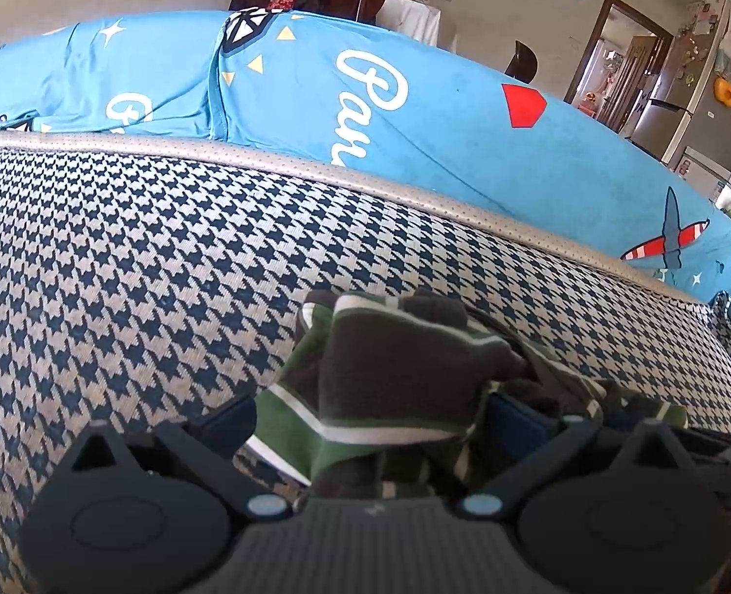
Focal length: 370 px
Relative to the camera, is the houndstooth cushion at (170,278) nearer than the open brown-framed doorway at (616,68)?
Yes.
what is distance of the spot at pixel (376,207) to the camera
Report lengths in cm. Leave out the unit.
35.5
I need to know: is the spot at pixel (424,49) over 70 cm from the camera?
No.
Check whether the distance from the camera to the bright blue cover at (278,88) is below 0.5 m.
Yes.
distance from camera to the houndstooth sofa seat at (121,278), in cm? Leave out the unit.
22.2
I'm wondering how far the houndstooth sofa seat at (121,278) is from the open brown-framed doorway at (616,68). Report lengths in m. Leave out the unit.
5.178
